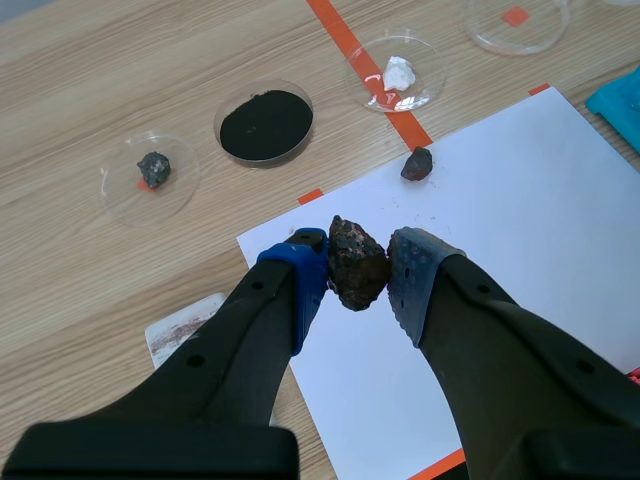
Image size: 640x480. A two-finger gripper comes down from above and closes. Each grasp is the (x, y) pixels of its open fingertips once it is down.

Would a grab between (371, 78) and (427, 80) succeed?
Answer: Yes

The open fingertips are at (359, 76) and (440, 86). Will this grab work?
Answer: Yes

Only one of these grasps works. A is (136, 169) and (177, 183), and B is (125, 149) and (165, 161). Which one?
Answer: A

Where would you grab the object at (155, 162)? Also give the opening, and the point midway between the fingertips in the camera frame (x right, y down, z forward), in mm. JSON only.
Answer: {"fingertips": [[124, 194], [192, 148]], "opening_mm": 70, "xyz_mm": [-143, -66, 341]}

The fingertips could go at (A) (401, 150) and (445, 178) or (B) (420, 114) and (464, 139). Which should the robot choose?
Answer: A

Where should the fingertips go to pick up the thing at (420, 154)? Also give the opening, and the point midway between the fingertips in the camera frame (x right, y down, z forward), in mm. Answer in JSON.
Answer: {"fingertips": [[398, 157], [441, 180]], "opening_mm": 40, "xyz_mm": [76, -62, 312]}

